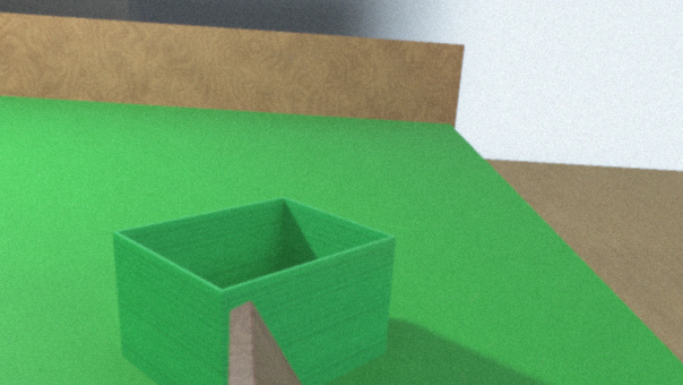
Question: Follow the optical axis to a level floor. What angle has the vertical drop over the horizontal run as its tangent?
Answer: Approximately 15 deg

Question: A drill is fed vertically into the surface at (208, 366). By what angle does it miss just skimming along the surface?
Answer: Approximately 0 deg

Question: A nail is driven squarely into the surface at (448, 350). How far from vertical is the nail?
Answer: Approximately 0 deg

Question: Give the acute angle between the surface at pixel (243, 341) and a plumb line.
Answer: Approximately 62 deg

